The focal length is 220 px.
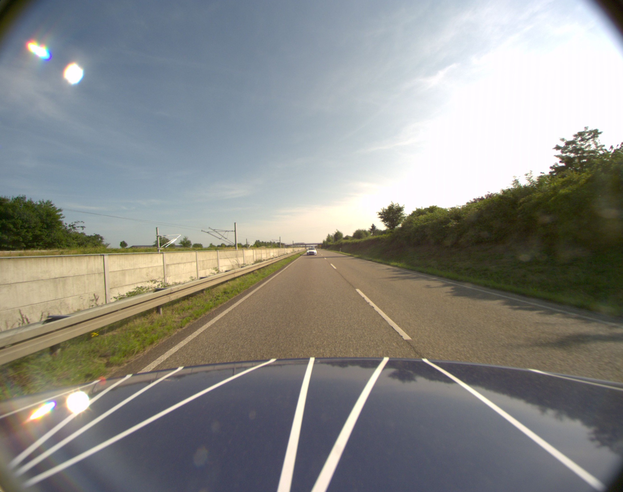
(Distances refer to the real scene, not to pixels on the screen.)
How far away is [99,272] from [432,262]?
20.7 m

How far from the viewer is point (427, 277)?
9.74 meters

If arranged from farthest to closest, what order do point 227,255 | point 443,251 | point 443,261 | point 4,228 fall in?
point 4,228, point 227,255, point 443,251, point 443,261

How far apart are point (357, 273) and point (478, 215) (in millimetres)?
10724

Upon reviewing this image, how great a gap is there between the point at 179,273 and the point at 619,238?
26.3m

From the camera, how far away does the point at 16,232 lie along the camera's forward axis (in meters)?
36.2

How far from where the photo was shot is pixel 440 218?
21364mm

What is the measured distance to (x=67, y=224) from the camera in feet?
151

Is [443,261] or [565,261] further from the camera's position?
[443,261]

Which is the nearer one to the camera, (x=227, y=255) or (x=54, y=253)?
(x=227, y=255)

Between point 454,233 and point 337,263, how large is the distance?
375 inches

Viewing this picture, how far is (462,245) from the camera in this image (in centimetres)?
1593

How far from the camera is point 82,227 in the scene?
157ft

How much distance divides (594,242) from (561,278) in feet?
10.7

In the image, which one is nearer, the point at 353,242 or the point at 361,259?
the point at 361,259

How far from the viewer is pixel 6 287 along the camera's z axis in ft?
28.5

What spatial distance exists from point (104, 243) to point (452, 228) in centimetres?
7460

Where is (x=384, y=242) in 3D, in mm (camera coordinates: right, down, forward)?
(11228, -945, 34232)

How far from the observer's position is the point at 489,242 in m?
14.1

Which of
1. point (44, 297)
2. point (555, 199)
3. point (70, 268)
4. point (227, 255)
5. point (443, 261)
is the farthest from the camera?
point (227, 255)

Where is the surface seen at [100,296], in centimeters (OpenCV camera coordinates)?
(-1208, 275, 1244)

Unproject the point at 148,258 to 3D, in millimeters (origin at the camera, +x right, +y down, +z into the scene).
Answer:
(-12128, 764, 16113)

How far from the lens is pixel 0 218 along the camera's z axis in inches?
1416
